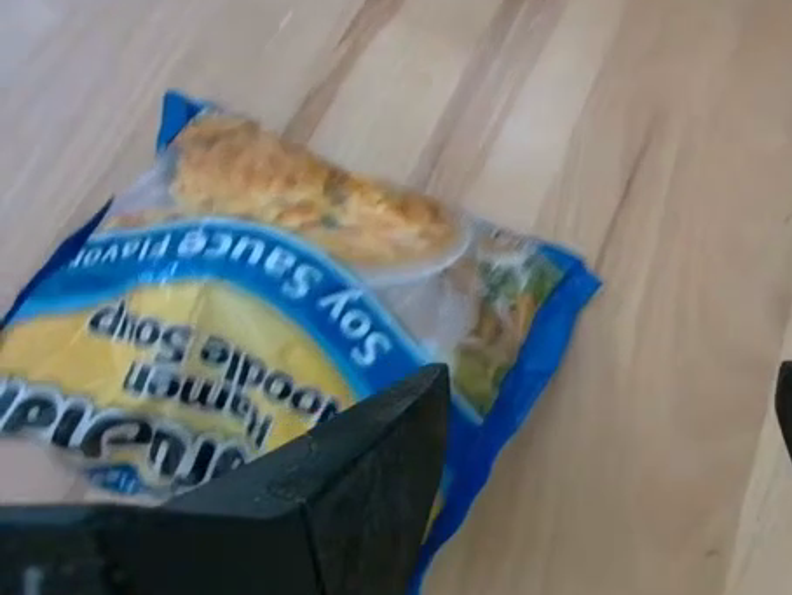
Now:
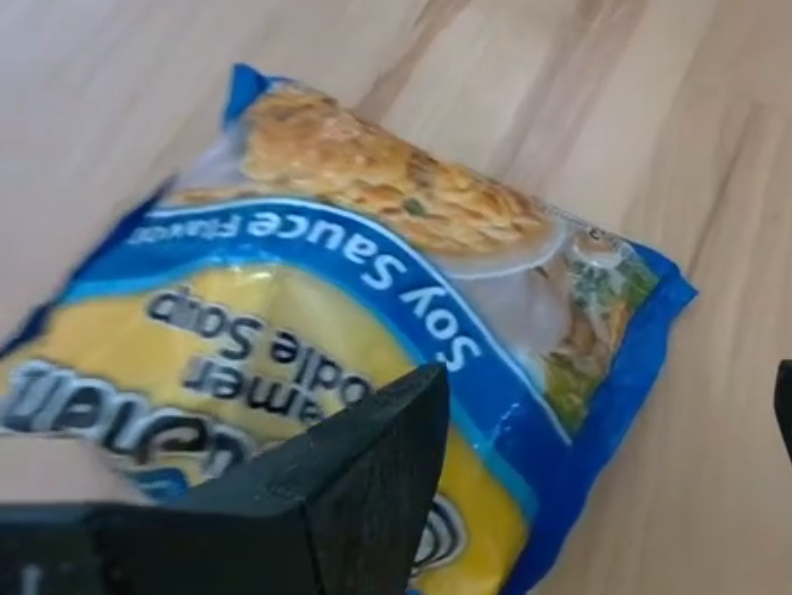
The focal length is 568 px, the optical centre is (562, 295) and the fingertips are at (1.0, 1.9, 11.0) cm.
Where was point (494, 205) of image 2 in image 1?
[405, 215]
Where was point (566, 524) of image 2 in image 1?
[473, 492]
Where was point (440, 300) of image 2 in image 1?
[354, 303]
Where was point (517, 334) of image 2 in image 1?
[426, 329]
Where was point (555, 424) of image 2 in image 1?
[465, 406]
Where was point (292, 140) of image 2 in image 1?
[217, 164]
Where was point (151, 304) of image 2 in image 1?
[91, 318]
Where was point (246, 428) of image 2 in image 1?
[183, 423]
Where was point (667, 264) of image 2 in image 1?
[571, 259]
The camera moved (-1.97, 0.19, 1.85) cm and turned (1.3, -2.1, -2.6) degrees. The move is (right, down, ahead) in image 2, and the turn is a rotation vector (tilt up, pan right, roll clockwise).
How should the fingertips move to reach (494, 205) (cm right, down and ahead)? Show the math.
Same point in image 1: (405, 215)
Lens distortion: small
With the camera's turn undone = (405, 215) rotated by (-1.3, 2.1, 2.6) degrees = (431, 222)
Disparity in x = 431 - 494 = -63 px
Pixels from centre = 431 - 562 = -131 px
Depth = (focal length · move right - pixels from centre · move ahead) / disparity = (568 · (-1.97) - (-131) · 1.85) / (-63) = (-1118.96 - (-242.35)) / (-63) = -876.61 / (-63) = 13.9 cm
Right of the camera = (x - centre x) · depth / focal length = (494 - 562) · 13.9 / 568 = -1.7 cm
Down from the camera = (y - centre y) · depth / focal length = (205 - 295) · 13.9 / 568 = -2.2 cm
Offset = (right, down, depth) - fingertips = (-1.7, -2.2, 13.9) - (1.0, 1.9, 11.0) = (-2.7, -4.1, 2.9) cm
Between the fingers? no
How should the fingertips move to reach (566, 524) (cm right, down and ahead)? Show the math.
Same point in image 1: (473, 492)
Lens distortion: small
With the camera's turn undone = (473, 492) rotated by (-1.3, 2.1, 2.6) degrees = (484, 502)
Disparity in x = 484 - 566 = -82 px
Pixels from centre = 484 - 562 = -78 px
Depth = (focal length · move right - pixels from centre · move ahead) / disparity = (568 · (-1.97) - (-78) · 1.85) / (-82) = (-1118.96 - (-144.3)) / (-82) = -974.66 / (-82) = 11.9 cm
Right of the camera = (x - centre x) · depth / focal length = (566 - 562) · 11.9 / 568 = 0.1 cm
Down from the camera = (y - centre y) · depth / focal length = (524 - 295) · 11.9 / 568 = 4.8 cm
Offset = (right, down, depth) - fingertips = (0.1, 4.8, 11.9) - (1.0, 1.9, 11.0) = (-0.9, 2.9, 0.9) cm
Between the fingers? no
